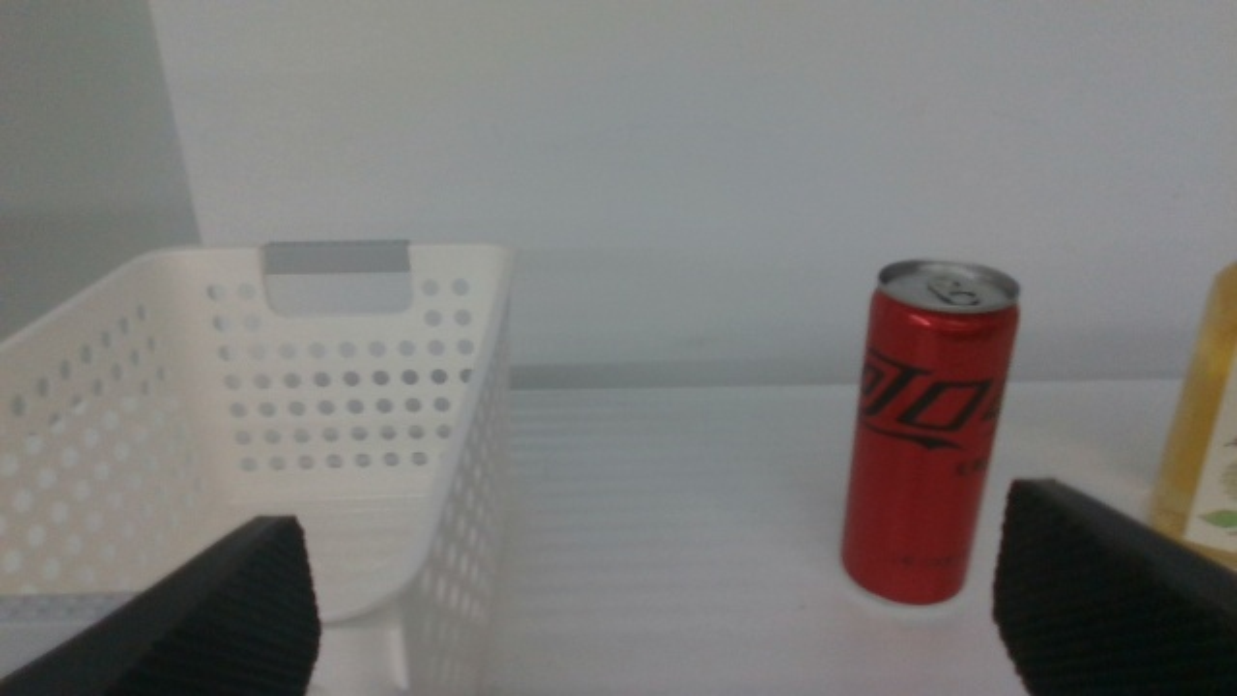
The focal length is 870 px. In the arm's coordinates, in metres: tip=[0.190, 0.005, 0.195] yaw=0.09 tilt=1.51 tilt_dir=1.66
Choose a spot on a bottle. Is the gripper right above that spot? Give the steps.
Bottle: at (1195, 486)
Where the gripper would land: below the image
Error right in the image: about 0.262 m
Error up in the image: about 0.239 m
Image right, in the arm's axes = (cos(yaw), sin(yaw)) = (cos(0.09), sin(0.09)) = (0.996, 0.090)
Image up, in the arm's axes = (-sin(yaw), cos(yaw)) = (-0.090, 0.996)
Move = error right * image right + error up * image up = 0.262 * (0.996, 0.090) + 0.239 * (-0.090, 0.996) = (0.239, 0.262) m
Goal = tip + move = (0.190, 0.005) + (0.239, 0.262) = (0.429, 0.267) m
Distance to move = sqrt(0.239^2 + 0.262^2) = 0.355 m
Lined up (within 0.02 m)? 0.355 >= 0.02, so no
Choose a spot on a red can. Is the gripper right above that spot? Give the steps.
Red can: at (942, 319)
Where the gripper would land: below the image
Error right in the image: about 0.118 m
Error up in the image: about 0.206 m
Image right, in the arm's axes = (cos(yaw), sin(yaw)) = (cos(0.09), sin(0.09)) = (0.996, 0.090)
Image up, in the arm's axes = (-sin(yaw), cos(yaw)) = (-0.090, 0.996)
Move = error right * image right + error up * image up = 0.118 * (0.996, 0.090) + 0.206 * (-0.090, 0.996) = (0.099, 0.216) m
Goal = tip + move = (0.190, 0.005) + (0.099, 0.216) = (0.289, 0.221) m
Distance to move = sqrt(0.099^2 + 0.216^2) = 0.238 m
Lined up (within 0.02 m)? 0.238 >= 0.02, so no
